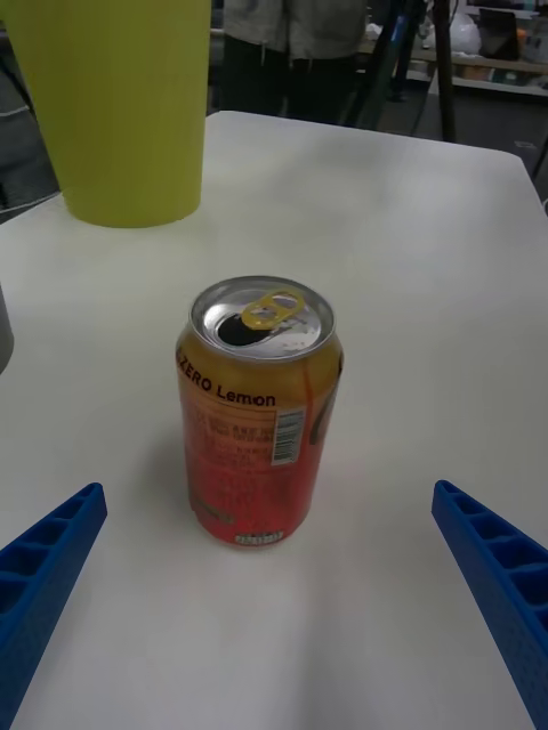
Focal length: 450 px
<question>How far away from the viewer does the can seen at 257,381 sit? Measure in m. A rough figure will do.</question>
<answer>roughly 0.16 m</answer>
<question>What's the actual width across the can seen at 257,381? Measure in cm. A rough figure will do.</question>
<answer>roughly 6 cm</answer>
